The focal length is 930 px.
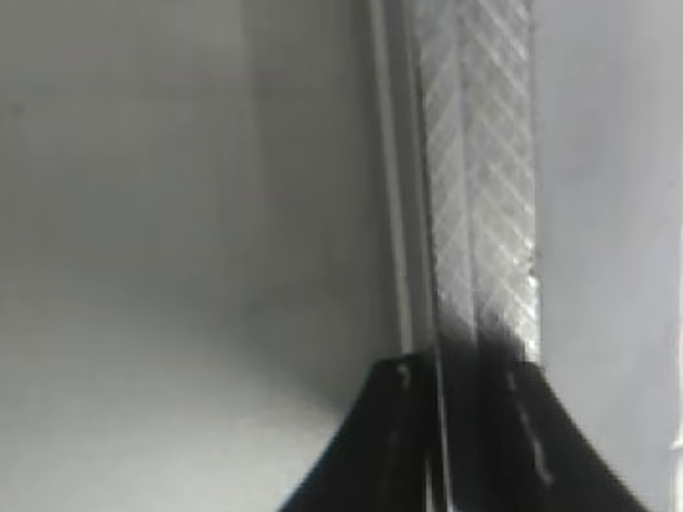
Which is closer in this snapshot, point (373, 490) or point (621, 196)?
point (373, 490)

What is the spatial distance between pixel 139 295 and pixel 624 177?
63mm

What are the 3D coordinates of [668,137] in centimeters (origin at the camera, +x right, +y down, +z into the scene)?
(4.3, -1.5, 12.0)

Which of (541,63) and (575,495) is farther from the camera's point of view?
(541,63)

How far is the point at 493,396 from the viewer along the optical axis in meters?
0.108

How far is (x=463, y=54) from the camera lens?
0.100 metres

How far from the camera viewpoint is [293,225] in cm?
11.3

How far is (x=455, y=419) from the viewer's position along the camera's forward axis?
0.379ft

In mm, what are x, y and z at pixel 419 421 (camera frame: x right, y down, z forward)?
(9, 18, 105)

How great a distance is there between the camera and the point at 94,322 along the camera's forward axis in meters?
0.110

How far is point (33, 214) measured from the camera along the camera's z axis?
0.339ft

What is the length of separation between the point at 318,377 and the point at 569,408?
0.038 meters

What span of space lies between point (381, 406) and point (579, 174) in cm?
4.0

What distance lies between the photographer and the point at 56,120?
0.100 metres

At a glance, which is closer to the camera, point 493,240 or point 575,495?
point 575,495

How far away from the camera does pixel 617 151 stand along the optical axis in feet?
0.389

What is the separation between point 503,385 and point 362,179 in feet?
0.097

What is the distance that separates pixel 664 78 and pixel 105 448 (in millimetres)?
83

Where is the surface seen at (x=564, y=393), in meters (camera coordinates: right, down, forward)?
(0.031, 0.019, 0.132)

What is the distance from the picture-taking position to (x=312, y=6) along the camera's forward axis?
10.4 centimetres
